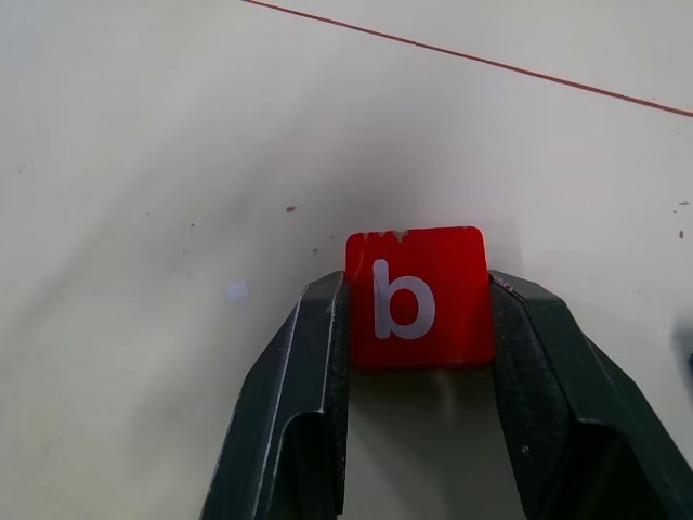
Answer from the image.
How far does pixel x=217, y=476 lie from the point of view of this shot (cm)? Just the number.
5.6
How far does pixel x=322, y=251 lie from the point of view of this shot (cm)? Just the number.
11.6
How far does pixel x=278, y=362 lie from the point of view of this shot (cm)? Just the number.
6.8
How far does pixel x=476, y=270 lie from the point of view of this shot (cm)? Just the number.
9.4
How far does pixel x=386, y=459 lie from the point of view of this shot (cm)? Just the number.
9.0
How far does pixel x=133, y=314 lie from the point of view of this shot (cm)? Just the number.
11.3
